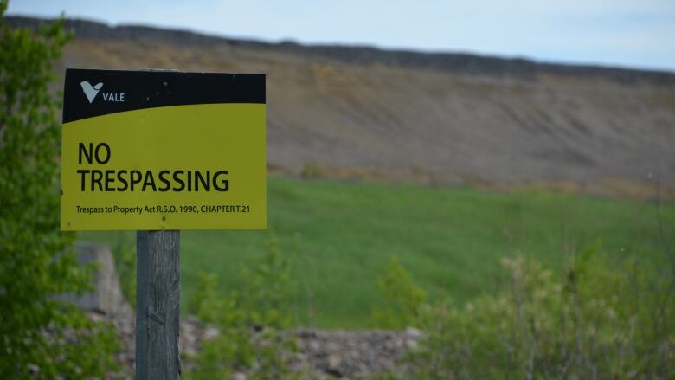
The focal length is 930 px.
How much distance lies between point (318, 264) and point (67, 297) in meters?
8.19

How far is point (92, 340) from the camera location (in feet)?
19.1

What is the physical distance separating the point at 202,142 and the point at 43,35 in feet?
9.21

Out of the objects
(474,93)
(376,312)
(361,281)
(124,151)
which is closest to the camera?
(124,151)

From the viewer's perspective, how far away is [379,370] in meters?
9.21

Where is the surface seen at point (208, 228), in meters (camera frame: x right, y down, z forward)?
(-0.54, 0.16, 3.87)

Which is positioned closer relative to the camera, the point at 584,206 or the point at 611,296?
the point at 611,296

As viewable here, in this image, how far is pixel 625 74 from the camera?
58125 mm

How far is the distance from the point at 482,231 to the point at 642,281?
15412 millimetres

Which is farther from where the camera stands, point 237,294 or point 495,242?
point 495,242

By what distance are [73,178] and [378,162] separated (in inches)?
1464

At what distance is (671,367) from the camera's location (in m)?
6.80

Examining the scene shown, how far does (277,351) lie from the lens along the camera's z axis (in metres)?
8.86

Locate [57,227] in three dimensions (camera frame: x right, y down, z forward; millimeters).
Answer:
(-1790, 238, 5926)

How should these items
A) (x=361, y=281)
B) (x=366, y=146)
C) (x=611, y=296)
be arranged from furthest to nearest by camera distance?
(x=366, y=146)
(x=361, y=281)
(x=611, y=296)

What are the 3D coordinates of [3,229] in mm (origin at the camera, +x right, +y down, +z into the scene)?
(-2058, 246, 5719)

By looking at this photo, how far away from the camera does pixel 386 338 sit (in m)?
10.4

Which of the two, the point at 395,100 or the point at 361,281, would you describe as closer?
the point at 361,281

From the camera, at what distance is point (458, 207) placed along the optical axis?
26.9 meters

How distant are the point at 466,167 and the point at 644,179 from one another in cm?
823

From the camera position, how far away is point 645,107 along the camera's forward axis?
2137 inches

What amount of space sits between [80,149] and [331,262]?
47.1 ft

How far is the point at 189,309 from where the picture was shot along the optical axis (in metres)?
11.0
